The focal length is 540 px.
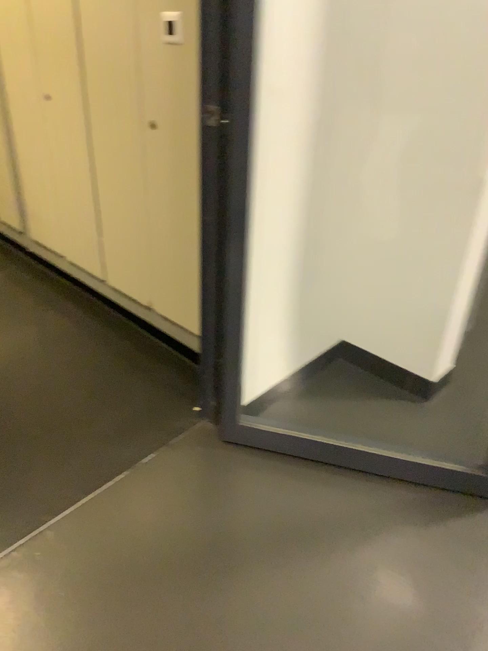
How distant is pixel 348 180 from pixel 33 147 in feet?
5.00

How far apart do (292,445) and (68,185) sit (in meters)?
1.53

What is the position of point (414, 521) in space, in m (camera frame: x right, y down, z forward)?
(0.53, 0.63, 1.68)

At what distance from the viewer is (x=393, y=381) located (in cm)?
232

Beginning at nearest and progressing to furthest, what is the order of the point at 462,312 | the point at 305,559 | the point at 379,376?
the point at 305,559
the point at 379,376
the point at 462,312

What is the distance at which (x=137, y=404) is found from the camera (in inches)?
83.3

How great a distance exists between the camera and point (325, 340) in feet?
7.82

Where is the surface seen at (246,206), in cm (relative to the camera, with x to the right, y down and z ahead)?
(1, -35, 167)

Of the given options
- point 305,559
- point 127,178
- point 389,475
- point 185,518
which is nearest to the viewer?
point 305,559

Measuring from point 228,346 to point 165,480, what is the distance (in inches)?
19.4

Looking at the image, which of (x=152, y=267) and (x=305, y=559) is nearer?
(x=305, y=559)

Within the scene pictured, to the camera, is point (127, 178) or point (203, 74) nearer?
point (203, 74)

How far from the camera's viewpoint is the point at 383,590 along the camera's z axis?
1479 millimetres

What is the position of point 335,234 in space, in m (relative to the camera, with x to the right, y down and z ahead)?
(0.37, -0.34, 2.17)

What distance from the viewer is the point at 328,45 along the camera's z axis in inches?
66.3

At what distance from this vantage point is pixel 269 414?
204 cm

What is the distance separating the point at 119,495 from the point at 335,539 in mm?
686

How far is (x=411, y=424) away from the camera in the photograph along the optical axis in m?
2.08

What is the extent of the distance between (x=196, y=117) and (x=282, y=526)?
4.08ft

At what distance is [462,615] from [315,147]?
4.80 ft

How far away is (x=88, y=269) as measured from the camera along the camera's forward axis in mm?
2605

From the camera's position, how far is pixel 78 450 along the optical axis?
1888 mm

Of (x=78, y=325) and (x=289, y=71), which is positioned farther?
(x=78, y=325)
